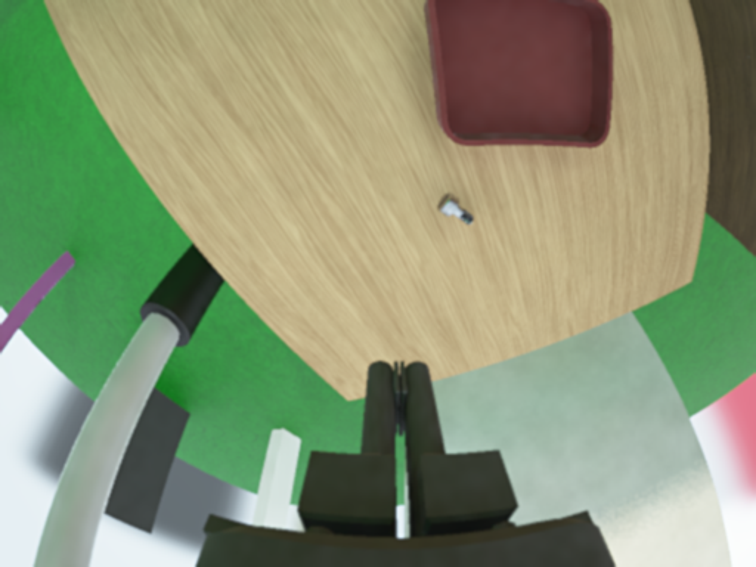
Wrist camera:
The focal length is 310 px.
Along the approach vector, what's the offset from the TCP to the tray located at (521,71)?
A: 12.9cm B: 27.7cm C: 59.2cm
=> A
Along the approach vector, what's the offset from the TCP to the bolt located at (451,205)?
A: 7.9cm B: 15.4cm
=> B
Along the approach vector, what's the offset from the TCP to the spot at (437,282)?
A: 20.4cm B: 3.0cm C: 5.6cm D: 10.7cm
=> A
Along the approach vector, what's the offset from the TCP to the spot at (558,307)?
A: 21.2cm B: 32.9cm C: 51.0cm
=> A
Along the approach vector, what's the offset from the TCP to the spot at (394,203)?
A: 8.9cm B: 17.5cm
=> B
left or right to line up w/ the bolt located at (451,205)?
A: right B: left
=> A
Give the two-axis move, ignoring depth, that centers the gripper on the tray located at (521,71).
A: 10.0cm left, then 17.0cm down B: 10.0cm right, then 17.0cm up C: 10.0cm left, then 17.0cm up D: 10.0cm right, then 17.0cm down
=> B
